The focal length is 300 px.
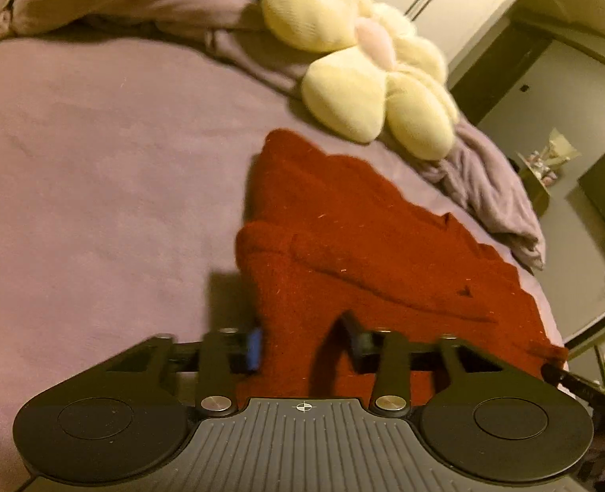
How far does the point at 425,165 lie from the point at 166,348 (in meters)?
0.537

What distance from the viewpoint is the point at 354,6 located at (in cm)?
45.7

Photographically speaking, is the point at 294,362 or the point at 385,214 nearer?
the point at 294,362

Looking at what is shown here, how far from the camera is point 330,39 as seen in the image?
0.391 metres

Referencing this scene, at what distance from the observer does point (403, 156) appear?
0.507 meters

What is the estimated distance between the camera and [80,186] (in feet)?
0.520

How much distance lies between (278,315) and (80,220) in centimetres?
13.7

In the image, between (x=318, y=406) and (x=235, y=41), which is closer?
(x=318, y=406)

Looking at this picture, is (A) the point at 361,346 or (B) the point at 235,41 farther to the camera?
(B) the point at 235,41

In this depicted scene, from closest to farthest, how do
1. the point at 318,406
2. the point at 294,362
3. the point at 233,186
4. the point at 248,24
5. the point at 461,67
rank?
the point at 318,406
the point at 294,362
the point at 233,186
the point at 248,24
the point at 461,67

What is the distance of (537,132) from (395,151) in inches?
96.74

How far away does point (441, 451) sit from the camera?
4.3 cm

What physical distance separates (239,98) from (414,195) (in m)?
0.294

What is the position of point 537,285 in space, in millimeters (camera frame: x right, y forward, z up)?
(611, 586, -101)

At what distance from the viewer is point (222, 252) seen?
19.6cm

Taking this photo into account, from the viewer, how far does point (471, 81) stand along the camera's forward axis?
2789mm

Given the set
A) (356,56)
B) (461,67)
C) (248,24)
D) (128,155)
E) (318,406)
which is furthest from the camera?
(461,67)

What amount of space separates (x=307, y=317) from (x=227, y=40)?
44.1 centimetres

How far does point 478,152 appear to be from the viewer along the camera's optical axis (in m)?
0.558

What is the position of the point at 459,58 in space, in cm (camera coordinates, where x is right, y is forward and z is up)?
(110.5, 156.2, 131.7)

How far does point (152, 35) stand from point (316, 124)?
323 millimetres

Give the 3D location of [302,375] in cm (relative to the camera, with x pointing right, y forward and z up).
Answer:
(0.0, 12.9, -6.0)

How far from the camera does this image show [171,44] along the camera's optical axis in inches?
14.13
